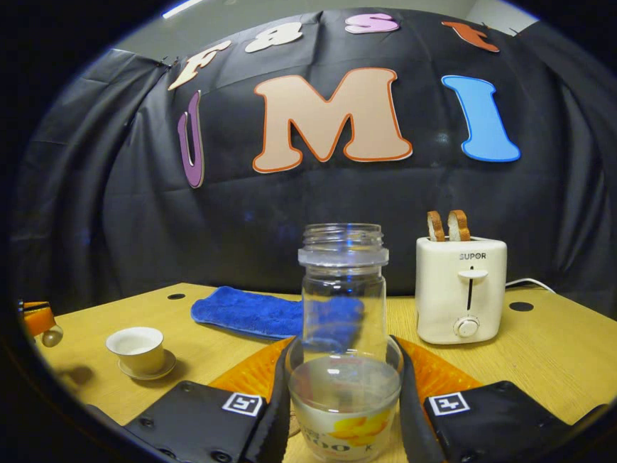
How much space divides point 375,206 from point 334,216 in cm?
9.0

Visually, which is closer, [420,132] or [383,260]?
[383,260]

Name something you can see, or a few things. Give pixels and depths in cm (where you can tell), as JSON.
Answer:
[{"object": "teacup", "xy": [136, 348]}, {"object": "capless bottle", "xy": [342, 294], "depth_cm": 8.9}, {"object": "white toaster", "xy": [460, 288], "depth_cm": 20.9}]

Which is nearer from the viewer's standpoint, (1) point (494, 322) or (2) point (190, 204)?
(1) point (494, 322)

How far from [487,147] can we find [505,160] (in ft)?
0.195

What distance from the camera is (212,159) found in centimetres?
52.4

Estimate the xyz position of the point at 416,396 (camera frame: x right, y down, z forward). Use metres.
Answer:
(0.042, 0.079, 0.054)

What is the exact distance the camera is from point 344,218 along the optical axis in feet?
1.505

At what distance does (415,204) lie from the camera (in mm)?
410

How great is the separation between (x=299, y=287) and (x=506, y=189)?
1.911 feet

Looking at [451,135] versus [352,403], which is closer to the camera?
[352,403]

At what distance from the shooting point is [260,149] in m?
0.484

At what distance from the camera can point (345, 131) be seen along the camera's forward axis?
0.420 metres

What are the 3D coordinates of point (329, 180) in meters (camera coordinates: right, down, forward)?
(0.042, -0.124, 0.449)

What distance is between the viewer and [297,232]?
48.3 centimetres

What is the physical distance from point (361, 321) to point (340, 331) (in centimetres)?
1.1

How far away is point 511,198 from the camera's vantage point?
12.37 inches

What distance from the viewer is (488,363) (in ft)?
0.455
